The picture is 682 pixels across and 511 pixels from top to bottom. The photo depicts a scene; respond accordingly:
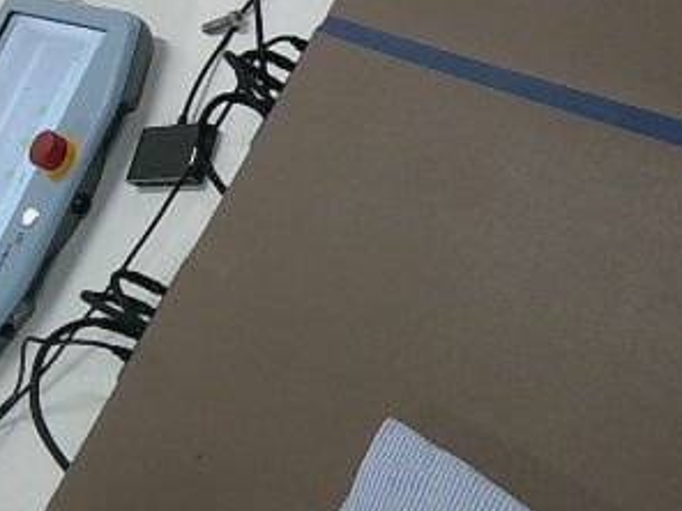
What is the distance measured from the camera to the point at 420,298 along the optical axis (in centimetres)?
44.9

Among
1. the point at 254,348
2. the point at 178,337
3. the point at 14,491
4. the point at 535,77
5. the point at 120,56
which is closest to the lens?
the point at 535,77

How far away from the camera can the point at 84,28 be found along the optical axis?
0.848 meters

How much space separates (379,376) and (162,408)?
12.9 cm

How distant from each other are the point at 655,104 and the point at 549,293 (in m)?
0.085

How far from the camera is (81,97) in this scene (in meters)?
0.812

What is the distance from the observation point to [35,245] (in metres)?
0.781

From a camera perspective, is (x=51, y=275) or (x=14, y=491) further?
(x=51, y=275)

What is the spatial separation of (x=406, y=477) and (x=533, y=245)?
105mm

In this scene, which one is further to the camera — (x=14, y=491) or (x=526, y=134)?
(x=14, y=491)

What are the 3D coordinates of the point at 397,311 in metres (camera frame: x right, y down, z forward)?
(0.024, 0.024, 0.455)

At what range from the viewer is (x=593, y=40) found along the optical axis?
1.462ft

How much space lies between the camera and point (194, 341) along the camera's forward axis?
526 millimetres

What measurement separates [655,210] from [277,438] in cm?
18.9

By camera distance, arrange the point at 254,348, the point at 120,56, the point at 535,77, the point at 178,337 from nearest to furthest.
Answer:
the point at 535,77 → the point at 254,348 → the point at 178,337 → the point at 120,56

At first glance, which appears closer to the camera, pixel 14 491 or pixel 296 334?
pixel 296 334

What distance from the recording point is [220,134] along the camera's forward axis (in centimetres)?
74.0

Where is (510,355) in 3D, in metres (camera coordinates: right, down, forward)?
(0.066, 0.039, 0.412)

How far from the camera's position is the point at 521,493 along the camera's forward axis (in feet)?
1.270

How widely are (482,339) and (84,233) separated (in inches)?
17.76

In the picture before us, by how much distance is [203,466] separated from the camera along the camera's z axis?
1.607ft

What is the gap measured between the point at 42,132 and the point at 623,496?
0.562 metres

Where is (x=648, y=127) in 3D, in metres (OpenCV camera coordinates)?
(0.120, -0.050, 0.413)
